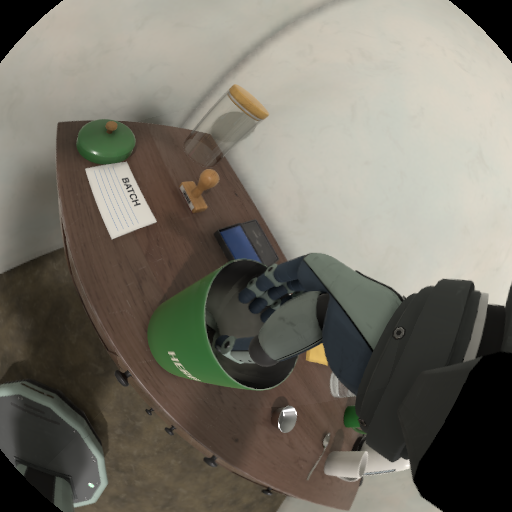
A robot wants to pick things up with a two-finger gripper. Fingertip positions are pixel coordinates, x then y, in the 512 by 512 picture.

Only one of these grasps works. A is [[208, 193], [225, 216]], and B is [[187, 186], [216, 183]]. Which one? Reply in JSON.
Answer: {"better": "B", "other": "finger_hits_object"}

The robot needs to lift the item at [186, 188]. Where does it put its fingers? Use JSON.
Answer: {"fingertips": [[195, 174], [212, 196]]}

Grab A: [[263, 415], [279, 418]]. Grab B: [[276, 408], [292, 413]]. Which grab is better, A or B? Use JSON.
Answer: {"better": "A", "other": "finger_hits_object"}

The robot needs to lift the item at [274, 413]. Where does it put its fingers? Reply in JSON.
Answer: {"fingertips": [[262, 413], [281, 418]]}

